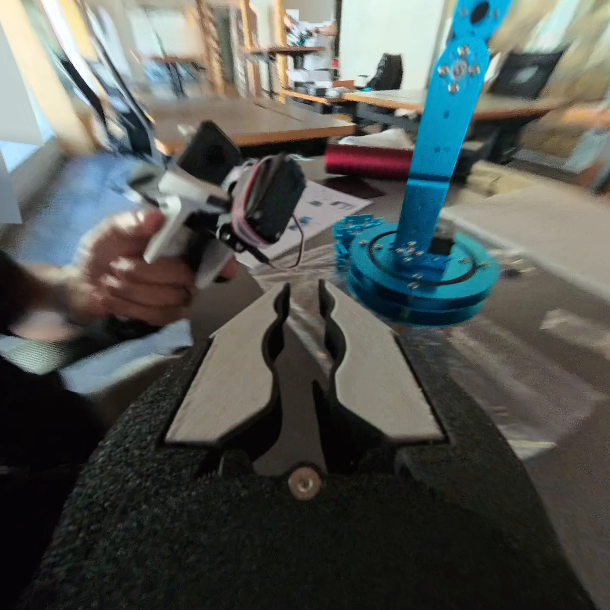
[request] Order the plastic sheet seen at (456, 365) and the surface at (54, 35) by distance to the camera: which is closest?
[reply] The plastic sheet seen at (456, 365).
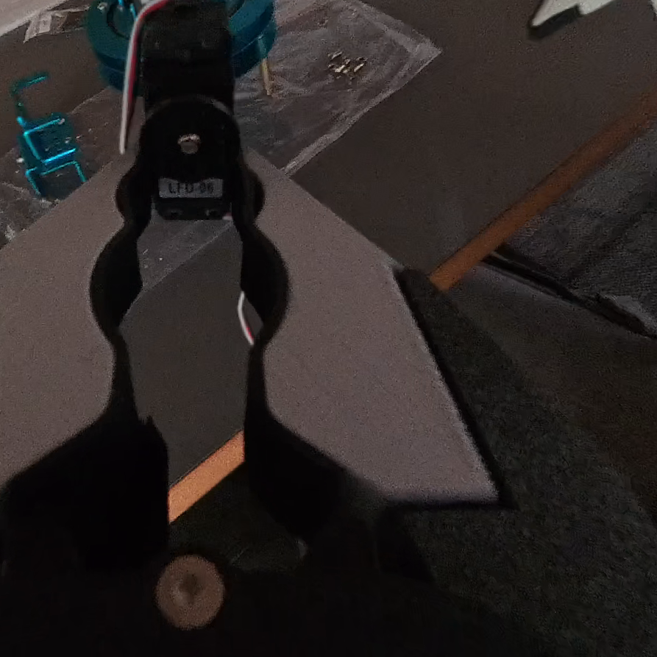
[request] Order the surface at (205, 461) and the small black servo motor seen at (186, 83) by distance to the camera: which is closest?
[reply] The small black servo motor seen at (186, 83).
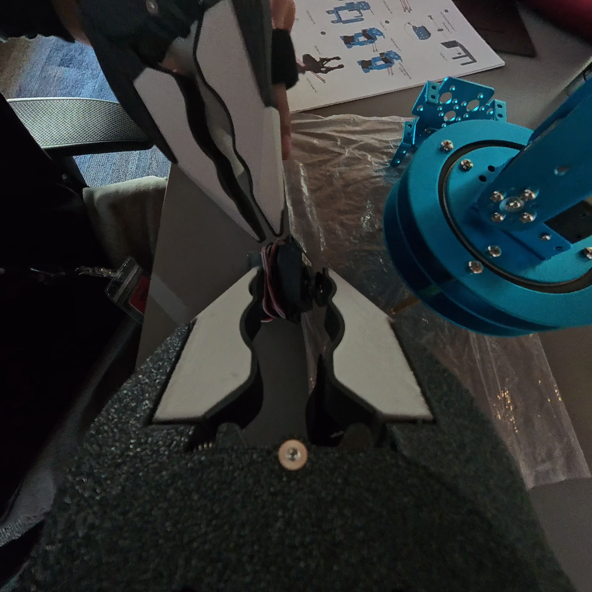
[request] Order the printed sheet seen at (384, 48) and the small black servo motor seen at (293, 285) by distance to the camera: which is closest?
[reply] The small black servo motor.
